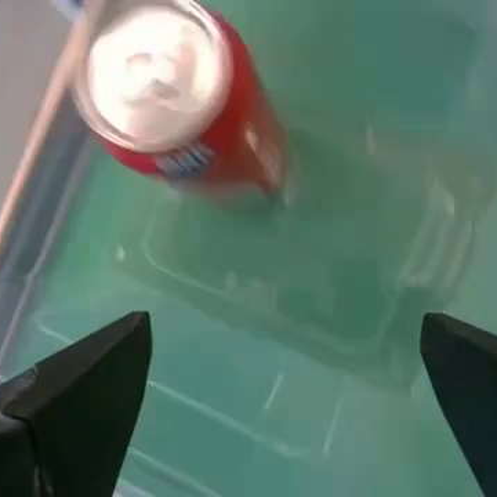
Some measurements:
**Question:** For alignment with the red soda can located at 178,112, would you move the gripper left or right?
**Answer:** Left.

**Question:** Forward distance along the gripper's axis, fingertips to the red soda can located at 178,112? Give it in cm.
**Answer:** Approx. 5.2 cm.

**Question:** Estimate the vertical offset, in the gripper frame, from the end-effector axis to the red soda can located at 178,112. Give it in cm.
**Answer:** 4.9 cm up.

